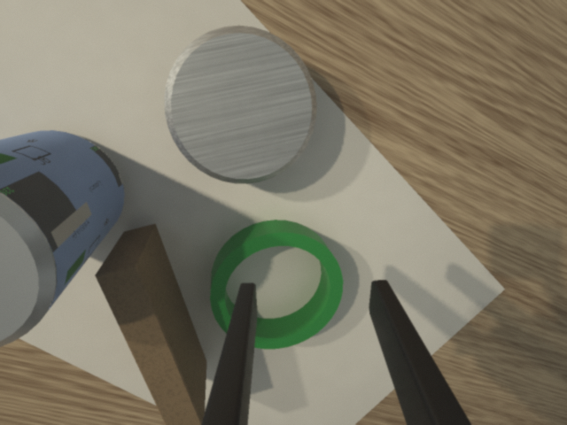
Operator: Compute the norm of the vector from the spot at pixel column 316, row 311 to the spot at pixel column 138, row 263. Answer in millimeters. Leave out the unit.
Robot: 139
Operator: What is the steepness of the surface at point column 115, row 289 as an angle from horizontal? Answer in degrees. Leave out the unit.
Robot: 0
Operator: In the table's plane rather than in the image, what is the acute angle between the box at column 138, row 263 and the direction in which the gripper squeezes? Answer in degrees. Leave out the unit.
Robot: 80
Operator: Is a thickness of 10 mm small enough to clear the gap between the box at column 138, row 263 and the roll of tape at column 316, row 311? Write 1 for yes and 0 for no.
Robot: 1
